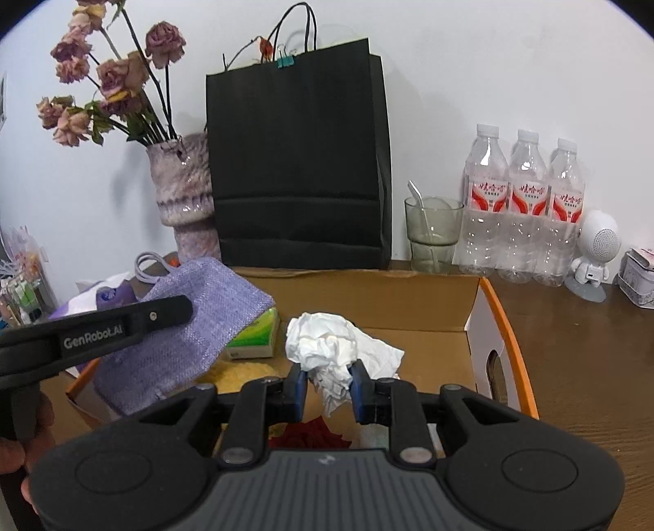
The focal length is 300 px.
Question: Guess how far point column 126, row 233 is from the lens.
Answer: I'd say 693 mm.

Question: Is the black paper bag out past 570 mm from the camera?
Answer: no

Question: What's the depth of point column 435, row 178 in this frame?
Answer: Roughly 417 mm.

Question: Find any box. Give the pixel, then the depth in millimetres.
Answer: column 478, row 339, 261 mm

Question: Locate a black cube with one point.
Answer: The camera can't see the black cube from here.

